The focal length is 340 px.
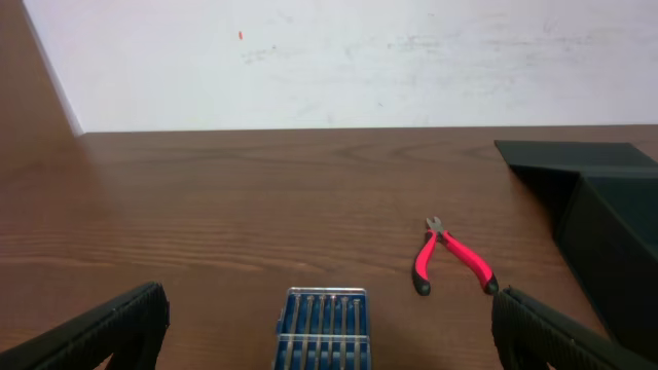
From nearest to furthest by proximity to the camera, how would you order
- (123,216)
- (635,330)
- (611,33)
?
(635,330) < (123,216) < (611,33)

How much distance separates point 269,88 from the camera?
1.948 feet

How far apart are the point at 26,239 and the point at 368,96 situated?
517 millimetres

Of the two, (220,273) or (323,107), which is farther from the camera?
(323,107)

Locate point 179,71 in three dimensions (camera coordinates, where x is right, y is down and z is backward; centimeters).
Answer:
(-27.2, -20.4, -59.3)

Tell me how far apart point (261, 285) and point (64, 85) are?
2.014 ft

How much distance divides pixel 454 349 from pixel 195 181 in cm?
39.8

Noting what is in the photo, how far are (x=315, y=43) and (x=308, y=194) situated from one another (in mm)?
266

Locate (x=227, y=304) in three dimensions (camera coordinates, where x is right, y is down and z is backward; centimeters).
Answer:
(-9.3, 10.7, -29.8)

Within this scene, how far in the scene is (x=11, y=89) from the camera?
0.548 meters

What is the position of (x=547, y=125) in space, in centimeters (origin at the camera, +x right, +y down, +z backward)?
(37.8, -10.5, -58.0)

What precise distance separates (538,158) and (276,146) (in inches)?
15.98

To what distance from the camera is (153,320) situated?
3.51 inches

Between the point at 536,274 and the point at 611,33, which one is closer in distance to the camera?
the point at 536,274

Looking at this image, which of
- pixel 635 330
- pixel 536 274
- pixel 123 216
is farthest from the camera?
pixel 123 216

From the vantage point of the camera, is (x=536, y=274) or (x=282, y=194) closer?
(x=536, y=274)

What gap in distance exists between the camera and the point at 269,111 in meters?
0.616

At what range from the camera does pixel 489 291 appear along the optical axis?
11.50 inches

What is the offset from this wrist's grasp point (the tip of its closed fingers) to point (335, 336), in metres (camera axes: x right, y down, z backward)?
(0.004, 0.082, -0.159)

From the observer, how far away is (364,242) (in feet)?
1.173

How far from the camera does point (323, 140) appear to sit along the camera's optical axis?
1.903ft

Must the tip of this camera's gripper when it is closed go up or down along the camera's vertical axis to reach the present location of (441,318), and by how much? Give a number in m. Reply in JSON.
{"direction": "down", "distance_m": 0.076}

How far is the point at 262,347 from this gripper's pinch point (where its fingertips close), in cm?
19.8

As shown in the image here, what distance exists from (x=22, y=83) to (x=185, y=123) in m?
0.264

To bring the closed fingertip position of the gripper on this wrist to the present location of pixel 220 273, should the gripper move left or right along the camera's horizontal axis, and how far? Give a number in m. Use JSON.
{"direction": "left", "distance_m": 0.109}

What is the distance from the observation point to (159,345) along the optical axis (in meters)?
0.094

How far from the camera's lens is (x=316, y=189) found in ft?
1.480
